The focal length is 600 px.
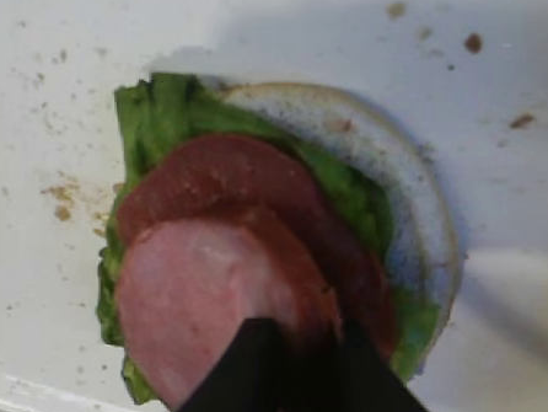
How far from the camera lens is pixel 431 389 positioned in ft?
0.566

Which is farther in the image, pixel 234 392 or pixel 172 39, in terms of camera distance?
pixel 172 39

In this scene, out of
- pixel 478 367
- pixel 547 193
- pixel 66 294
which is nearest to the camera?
pixel 547 193

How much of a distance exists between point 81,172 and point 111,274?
0.038 m

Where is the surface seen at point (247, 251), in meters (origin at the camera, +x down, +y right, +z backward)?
(0.009, -0.005, -0.120)

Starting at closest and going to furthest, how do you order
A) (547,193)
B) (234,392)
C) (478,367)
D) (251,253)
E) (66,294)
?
(234,392) → (251,253) → (547,193) → (478,367) → (66,294)

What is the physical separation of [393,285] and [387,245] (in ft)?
0.034

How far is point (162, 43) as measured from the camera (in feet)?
0.525

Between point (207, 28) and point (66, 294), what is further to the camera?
point (66, 294)

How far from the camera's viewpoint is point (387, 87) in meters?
0.145

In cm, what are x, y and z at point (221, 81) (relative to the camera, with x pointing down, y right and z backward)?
(-3.3, -1.4, -15.8)

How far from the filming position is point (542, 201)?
0.143m

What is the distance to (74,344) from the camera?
21.2cm

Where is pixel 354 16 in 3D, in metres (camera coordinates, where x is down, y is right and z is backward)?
(-0.045, 0.019, -0.142)

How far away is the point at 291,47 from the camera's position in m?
0.149

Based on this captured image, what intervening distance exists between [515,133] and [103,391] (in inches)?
6.37

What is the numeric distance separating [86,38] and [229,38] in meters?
0.042

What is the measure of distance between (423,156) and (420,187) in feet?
0.034

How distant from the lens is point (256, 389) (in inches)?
3.60

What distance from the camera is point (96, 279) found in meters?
0.197

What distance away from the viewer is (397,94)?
145mm

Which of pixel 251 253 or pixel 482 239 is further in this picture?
pixel 482 239

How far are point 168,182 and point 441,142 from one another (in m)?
0.067
